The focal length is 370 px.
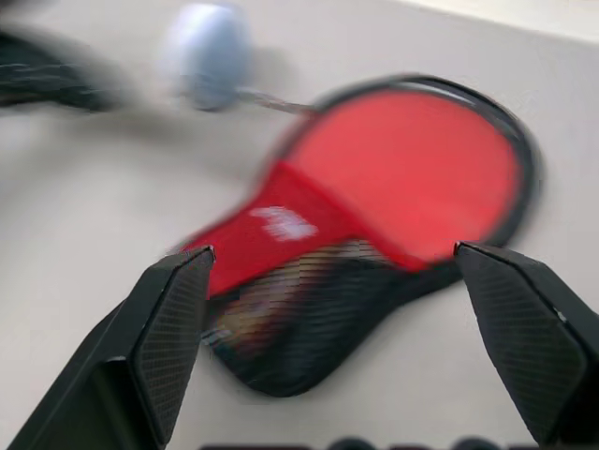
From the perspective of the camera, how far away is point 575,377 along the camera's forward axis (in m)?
0.061

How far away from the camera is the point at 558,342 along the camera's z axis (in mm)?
64

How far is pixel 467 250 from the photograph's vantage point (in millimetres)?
100

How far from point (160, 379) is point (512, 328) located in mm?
73

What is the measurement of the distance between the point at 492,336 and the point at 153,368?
0.075 metres

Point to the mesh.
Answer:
(280, 308)

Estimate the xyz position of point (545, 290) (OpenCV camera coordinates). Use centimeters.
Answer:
(4.9, 1.3, 7.0)

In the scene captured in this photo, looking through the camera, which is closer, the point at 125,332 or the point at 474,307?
the point at 125,332

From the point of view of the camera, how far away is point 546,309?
6.7 cm

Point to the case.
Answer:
(402, 169)

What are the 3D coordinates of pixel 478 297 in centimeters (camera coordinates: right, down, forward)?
(4.8, 1.9, 9.3)

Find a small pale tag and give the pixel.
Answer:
(205,52)

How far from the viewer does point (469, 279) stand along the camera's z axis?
99mm

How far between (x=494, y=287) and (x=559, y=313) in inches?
0.81

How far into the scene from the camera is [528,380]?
72mm

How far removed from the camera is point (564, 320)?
6.3cm

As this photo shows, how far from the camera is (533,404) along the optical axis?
0.071 metres
